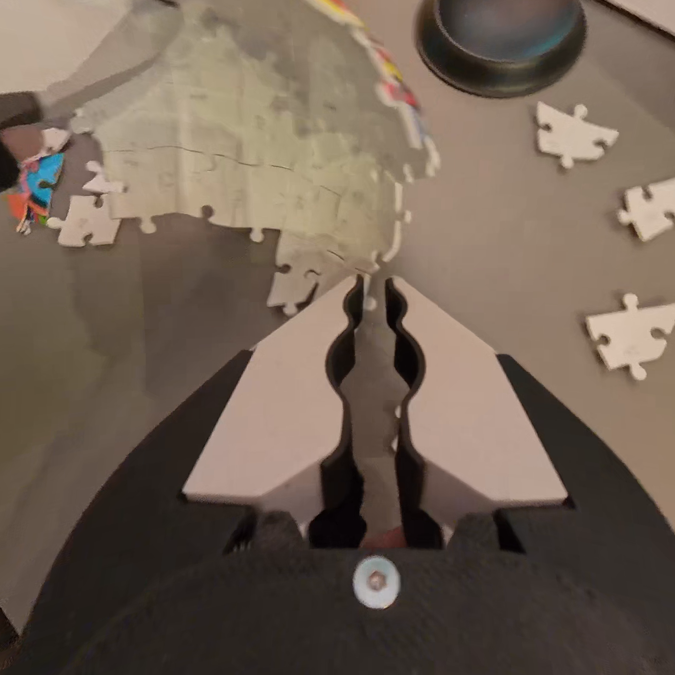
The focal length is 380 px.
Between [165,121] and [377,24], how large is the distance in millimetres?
134

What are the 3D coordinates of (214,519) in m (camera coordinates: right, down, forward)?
(-0.018, 0.028, 0.064)

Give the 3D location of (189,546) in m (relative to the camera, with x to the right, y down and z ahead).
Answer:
(-0.021, 0.030, 0.061)

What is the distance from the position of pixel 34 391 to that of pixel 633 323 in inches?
10.56

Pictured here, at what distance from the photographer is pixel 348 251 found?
0.571 feet

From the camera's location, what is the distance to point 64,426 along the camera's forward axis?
0.187 metres

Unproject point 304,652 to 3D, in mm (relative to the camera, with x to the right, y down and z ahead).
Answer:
(-3, 35, 46)

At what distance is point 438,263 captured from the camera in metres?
0.174

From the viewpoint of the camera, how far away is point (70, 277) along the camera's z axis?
0.201 metres

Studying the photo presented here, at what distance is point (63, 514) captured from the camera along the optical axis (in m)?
0.179

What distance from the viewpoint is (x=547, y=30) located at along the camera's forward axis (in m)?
0.174

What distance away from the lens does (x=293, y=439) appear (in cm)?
7.5

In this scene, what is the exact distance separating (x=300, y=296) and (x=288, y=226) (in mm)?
36

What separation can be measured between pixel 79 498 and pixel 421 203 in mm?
200

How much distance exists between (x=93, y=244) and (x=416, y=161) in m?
0.164

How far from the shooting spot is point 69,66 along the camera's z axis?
107 mm

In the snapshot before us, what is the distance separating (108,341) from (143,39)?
0.126 meters

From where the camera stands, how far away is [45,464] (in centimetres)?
18.5
